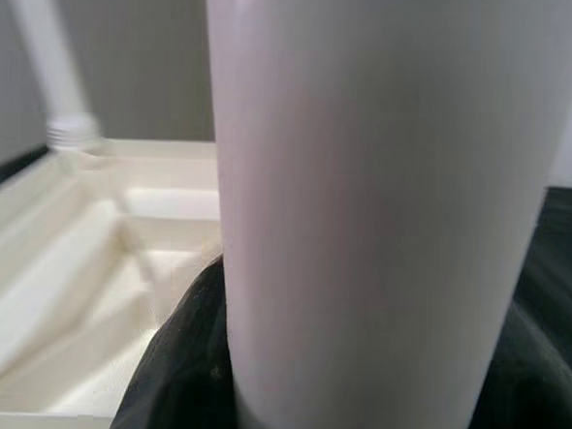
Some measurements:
Nearer to camera: pixel 383,216, or pixel 149,260?
pixel 383,216

distance from camera to pixel 189,315?
around 6.5 cm

Pixel 411,105 is how far from pixel 189,315?
around 4.6 cm

Find the depth of pixel 228,307.
around 6.0 cm

